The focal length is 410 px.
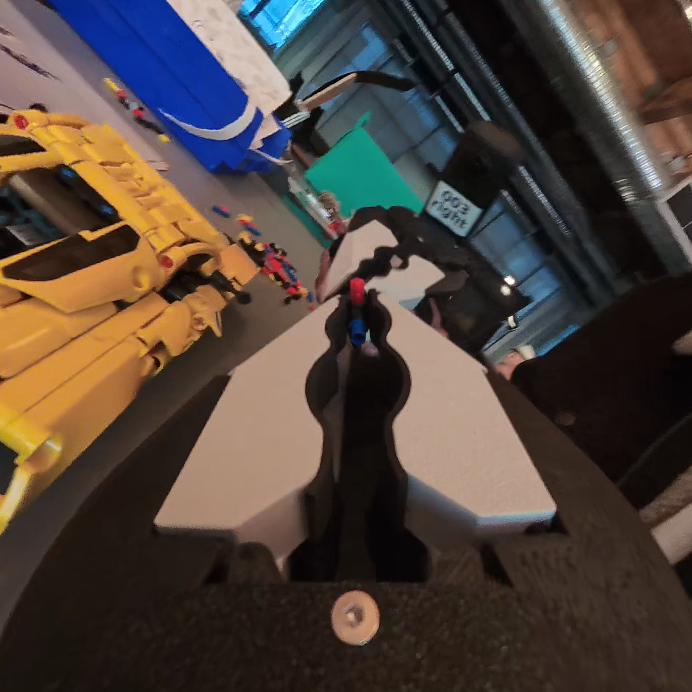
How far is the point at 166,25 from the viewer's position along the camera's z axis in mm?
453

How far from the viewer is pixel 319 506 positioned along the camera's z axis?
75mm

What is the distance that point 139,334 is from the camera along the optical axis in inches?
5.73

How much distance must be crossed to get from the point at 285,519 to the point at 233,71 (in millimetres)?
675

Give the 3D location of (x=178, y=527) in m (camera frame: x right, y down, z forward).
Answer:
(-0.026, 0.028, 0.066)

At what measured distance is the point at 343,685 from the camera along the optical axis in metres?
0.045

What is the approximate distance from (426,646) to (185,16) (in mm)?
710

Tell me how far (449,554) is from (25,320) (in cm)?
11.6

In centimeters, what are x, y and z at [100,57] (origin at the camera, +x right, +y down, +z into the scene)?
(-28.4, -33.8, 47.8)

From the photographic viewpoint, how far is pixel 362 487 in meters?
0.271

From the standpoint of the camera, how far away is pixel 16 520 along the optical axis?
0.127m

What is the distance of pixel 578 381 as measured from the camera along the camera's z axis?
356mm

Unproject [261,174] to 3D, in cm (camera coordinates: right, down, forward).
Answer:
(-16.5, -34.6, 80.9)

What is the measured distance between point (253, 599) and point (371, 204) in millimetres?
1490

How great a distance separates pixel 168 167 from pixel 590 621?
47.4 centimetres

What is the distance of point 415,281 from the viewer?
24.7 centimetres

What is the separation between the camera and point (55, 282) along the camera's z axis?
0.386 ft
